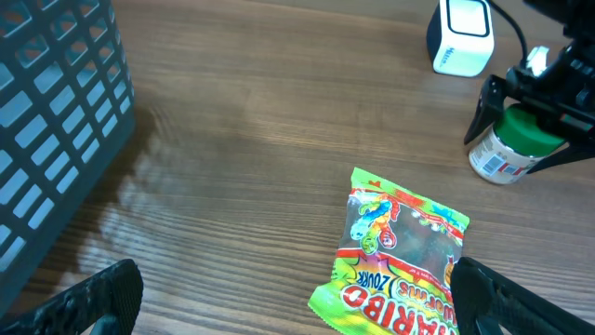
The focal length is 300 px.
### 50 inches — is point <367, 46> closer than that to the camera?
Yep

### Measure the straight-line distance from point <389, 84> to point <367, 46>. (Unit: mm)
That's roughly 110 millimetres.

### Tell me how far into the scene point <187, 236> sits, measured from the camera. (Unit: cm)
Point <187, 236> sits about 30.7 centimetres away.

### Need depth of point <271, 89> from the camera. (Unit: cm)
Its depth is about 45.7 centimetres.

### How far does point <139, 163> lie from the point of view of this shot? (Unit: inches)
Around 14.0 inches.

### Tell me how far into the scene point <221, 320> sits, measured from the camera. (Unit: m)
Approximately 0.265 metres.

